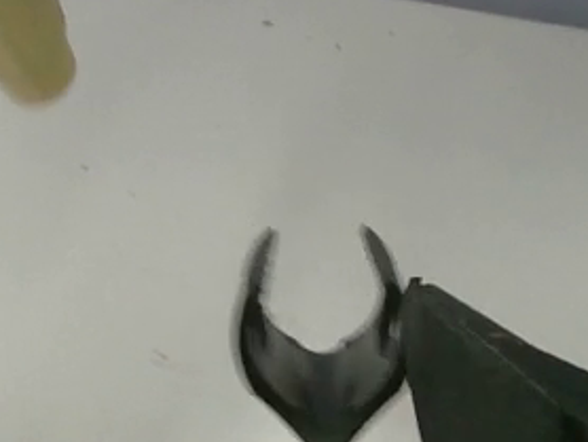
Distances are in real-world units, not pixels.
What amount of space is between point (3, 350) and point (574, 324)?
1.212ft

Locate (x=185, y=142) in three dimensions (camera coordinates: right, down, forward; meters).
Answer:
(-0.086, -0.061, 0.644)

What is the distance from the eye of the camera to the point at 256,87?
2.228ft

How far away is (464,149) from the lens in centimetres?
63.5

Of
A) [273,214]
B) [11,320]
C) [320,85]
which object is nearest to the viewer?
[11,320]

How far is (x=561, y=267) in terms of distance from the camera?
1.873ft

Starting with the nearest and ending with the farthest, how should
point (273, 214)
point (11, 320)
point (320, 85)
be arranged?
point (11, 320), point (273, 214), point (320, 85)

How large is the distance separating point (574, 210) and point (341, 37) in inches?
9.63

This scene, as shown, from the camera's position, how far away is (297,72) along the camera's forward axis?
689 millimetres

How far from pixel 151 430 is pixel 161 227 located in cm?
15.4

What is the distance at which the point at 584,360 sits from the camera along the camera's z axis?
0.53m

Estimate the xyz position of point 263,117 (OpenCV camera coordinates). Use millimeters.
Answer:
(-26, -82, 658)

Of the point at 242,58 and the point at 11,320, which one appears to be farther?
the point at 242,58

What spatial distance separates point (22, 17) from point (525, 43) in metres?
0.57

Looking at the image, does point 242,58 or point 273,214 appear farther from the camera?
point 242,58

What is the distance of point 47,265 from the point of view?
0.57 m

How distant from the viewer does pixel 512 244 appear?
0.58 meters

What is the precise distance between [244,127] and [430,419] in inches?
20.88

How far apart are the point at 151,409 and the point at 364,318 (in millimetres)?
149

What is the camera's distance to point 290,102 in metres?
0.67

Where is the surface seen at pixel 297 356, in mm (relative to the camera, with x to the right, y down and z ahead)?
(0, 29, 180)

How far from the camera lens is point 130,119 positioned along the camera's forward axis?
65.9 centimetres
